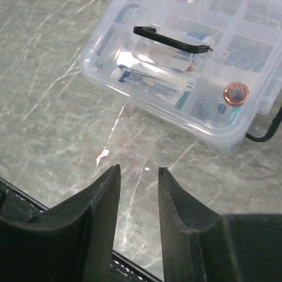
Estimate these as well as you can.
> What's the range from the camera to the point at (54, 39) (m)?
0.530
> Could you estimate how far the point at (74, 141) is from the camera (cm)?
45.7
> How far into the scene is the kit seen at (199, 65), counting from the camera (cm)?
27.1
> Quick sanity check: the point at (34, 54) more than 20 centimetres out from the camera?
yes
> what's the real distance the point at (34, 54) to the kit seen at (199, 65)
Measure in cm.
40.7
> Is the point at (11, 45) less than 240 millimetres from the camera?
no
